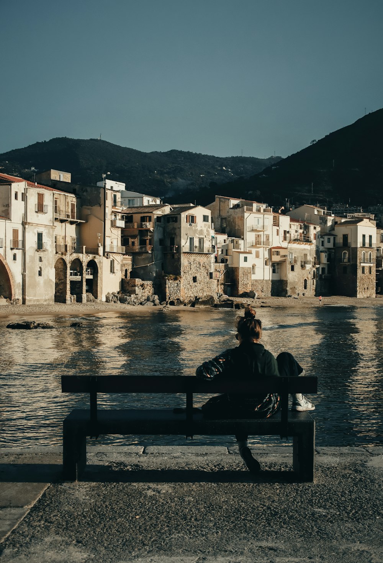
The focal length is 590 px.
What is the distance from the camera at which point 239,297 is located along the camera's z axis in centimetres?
7631

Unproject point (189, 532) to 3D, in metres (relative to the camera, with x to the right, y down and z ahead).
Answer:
(-0.02, 1.88, 4.42)

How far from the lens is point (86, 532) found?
442 cm

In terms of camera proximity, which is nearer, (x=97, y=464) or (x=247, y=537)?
(x=247, y=537)

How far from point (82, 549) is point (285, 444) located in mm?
4677

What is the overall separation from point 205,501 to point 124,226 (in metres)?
62.3

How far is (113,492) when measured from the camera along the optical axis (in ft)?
17.2

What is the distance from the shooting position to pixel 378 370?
59.8 ft

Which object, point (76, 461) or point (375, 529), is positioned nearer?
point (375, 529)

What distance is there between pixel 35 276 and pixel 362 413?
4476 centimetres

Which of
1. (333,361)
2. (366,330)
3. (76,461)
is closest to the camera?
(76,461)

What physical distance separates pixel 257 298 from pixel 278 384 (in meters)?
72.5

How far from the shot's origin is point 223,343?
91.4 feet

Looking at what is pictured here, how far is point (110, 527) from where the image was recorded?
450cm

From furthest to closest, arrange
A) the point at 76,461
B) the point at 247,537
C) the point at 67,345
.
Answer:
the point at 67,345, the point at 76,461, the point at 247,537

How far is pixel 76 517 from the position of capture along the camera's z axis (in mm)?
4691

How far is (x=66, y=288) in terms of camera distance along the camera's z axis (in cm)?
5572

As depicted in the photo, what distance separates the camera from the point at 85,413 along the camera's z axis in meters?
5.88

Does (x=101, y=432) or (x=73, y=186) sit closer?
(x=101, y=432)

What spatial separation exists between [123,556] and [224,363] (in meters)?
2.10

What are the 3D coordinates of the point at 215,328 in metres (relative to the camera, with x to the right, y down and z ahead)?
(1.52, 3.01, 37.31)

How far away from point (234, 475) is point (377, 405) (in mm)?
7312

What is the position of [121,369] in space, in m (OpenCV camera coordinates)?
(-2.18, 2.73, 18.28)
